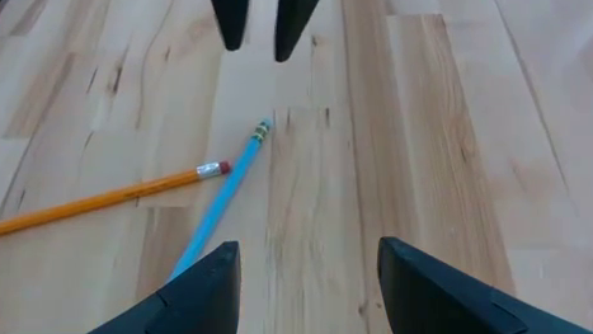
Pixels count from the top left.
Input: After a quarter turn to the left, which edge would the orange pencil at 207,170 be closer to, the bottom or top?
A. bottom B. top
Output: A.
Input: As the camera sees it, are both 'the gripper isn't right of the orange pencil at 207,170' and 'the orange pencil at 207,170 isn't left of the gripper' true?
A. yes B. no
Output: B.
